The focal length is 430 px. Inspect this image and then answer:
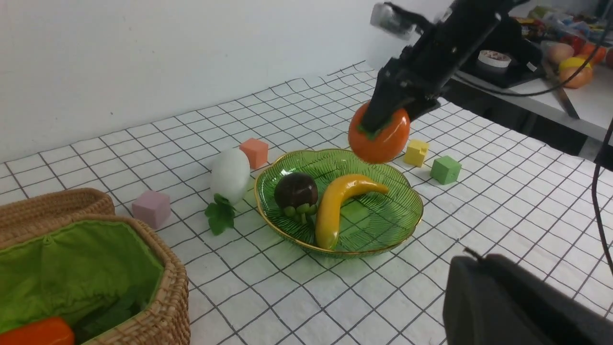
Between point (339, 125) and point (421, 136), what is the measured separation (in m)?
0.18

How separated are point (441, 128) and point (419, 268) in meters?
0.47

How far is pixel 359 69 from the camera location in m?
1.22

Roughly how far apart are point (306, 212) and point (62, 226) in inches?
12.24

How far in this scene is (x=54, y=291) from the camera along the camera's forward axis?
43.5 centimetres

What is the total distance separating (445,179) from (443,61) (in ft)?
1.10

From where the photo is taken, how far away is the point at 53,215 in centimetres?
56.9

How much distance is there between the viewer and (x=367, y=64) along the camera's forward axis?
1.25m

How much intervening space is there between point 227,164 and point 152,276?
28.1cm

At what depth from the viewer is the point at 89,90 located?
729 millimetres

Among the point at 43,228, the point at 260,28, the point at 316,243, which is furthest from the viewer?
the point at 260,28

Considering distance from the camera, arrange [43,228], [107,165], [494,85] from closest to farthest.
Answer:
1. [43,228]
2. [107,165]
3. [494,85]

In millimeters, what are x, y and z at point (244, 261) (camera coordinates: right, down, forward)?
(-87, 113, 580)

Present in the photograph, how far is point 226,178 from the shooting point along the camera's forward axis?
64.4 centimetres

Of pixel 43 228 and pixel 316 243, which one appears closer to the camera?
pixel 43 228

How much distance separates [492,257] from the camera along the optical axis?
0.11m

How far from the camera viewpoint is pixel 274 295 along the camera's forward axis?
0.54 m

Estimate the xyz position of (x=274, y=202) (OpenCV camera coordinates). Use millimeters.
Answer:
(-54, 38, 664)

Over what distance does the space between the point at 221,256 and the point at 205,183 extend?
171 millimetres

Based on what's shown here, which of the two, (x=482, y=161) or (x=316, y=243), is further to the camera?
(x=482, y=161)

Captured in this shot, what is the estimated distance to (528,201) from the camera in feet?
2.54

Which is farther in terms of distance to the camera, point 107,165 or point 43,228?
point 107,165

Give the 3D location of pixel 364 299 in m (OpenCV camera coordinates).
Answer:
(0.069, 0.154, 0.550)
